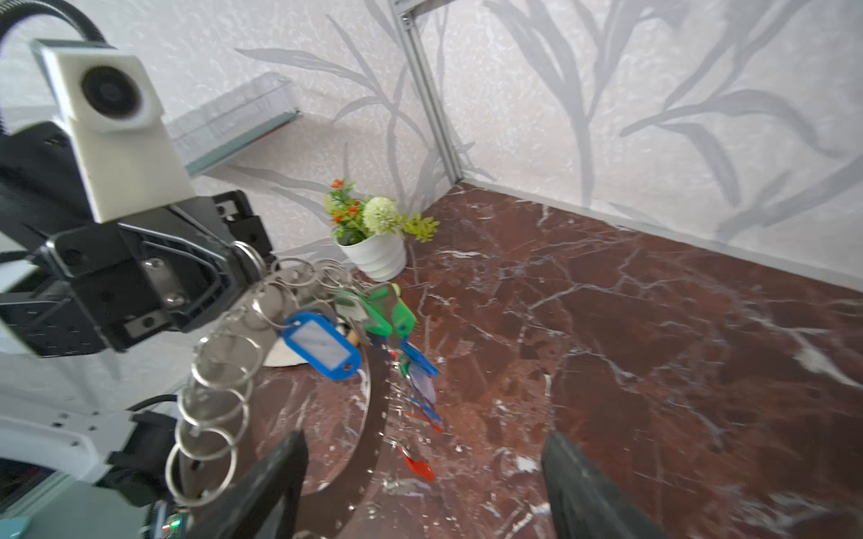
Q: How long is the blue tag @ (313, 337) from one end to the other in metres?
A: About 0.042 meters
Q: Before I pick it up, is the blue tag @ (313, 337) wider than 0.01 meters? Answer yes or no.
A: Yes
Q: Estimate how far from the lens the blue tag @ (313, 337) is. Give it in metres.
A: About 0.149 meters
